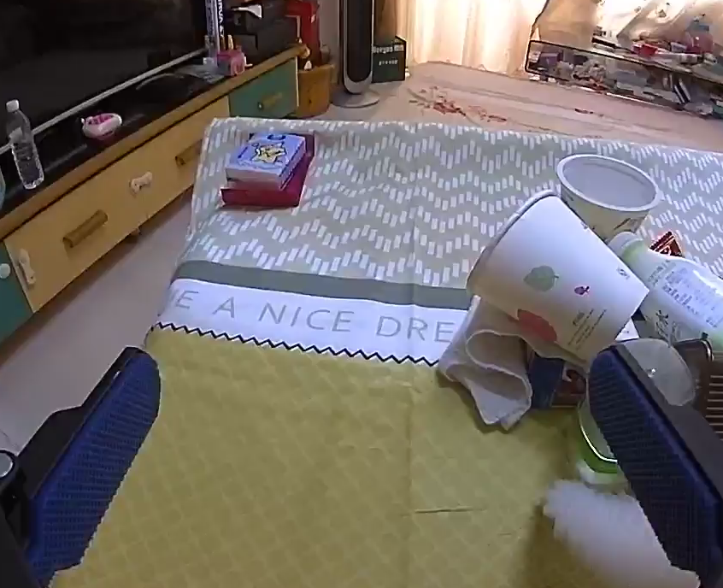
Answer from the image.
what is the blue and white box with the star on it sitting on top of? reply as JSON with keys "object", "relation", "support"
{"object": "blue and white box with a star", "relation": "on", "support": "dark red flat item"}
distance camera the point at (83, 355)
Reply in plain English.
1262mm from the camera.
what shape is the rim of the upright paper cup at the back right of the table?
round
Can you tell me whether the point at (344, 214) or the point at (320, 465) is closer to the camera? Reply in plain English.
The point at (320, 465) is in front.
Where along the depth axis is the crumpled tissue at (491, 370), counting from the camera? Reply in plain English.
The crumpled tissue at (491, 370) sits about 302mm away.
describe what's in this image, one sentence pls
A gripper with two blue-padded jaws is over a table with a patterned green, white and yellow cloth, holding paper cups, bottles and small boxes, with a TV cabinet in the background.
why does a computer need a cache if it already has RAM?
Cache is faster than RAM, so keeping frequently used data there means the CPU waits less.
Which one is closer up, the point at (506, 390) or the point at (245, 305)? Reply in plain English.
Closer: the point at (506, 390)
